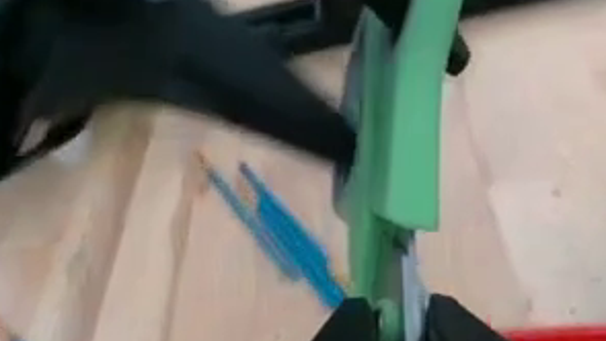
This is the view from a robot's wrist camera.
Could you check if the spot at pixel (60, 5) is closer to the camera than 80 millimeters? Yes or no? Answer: No
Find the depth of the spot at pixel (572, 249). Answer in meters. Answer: Roughly 0.337 meters
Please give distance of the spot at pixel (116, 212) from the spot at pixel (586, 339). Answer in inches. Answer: Roughly 12.7 inches
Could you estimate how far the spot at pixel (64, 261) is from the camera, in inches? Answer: Roughly 17.0 inches
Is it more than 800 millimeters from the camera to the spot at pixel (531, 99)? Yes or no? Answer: No
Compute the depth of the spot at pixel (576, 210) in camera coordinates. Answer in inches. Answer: Roughly 14.0 inches
